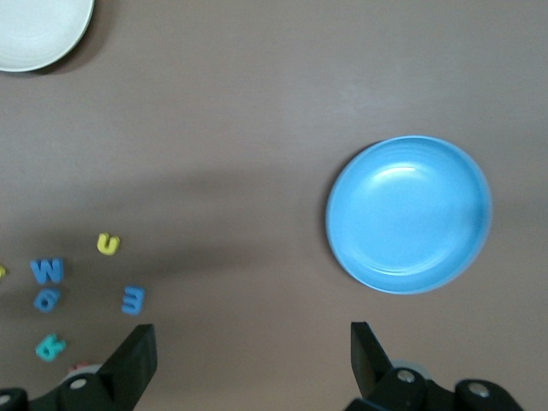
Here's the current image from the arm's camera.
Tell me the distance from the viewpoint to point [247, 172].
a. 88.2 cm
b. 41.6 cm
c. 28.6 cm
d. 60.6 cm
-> b. 41.6 cm
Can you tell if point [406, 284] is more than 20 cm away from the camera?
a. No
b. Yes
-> b. Yes
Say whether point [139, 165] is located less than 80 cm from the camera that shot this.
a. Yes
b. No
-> a. Yes
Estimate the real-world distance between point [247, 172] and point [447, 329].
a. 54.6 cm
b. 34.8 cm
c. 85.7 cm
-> b. 34.8 cm
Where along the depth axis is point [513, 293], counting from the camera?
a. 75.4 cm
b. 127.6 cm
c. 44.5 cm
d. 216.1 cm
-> c. 44.5 cm
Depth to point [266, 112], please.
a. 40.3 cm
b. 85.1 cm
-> a. 40.3 cm
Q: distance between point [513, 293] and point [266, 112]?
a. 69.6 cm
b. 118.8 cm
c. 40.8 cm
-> c. 40.8 cm
